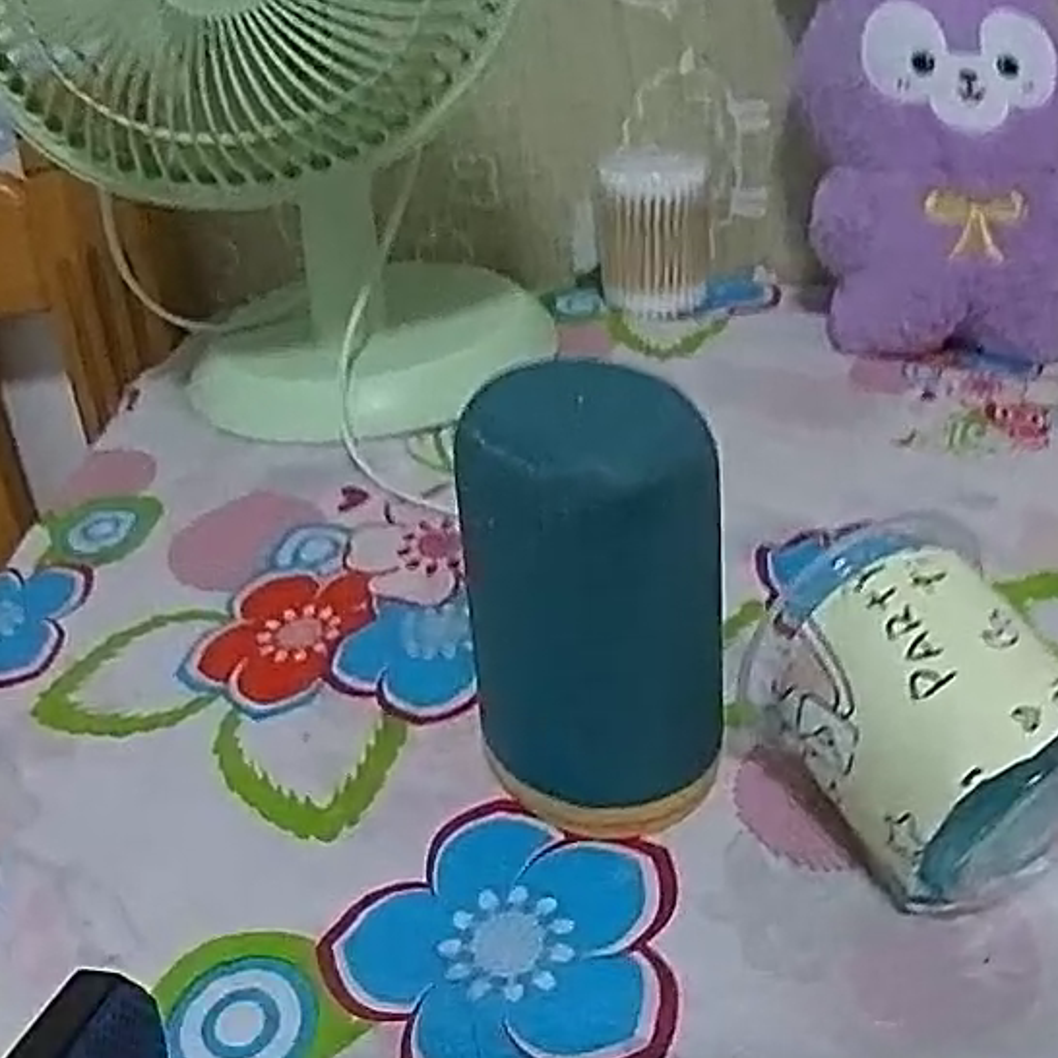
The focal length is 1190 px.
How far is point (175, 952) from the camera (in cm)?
27.1
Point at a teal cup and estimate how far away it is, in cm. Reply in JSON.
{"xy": [593, 611], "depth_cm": 26.3}
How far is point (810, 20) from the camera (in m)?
0.54
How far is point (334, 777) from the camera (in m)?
0.32
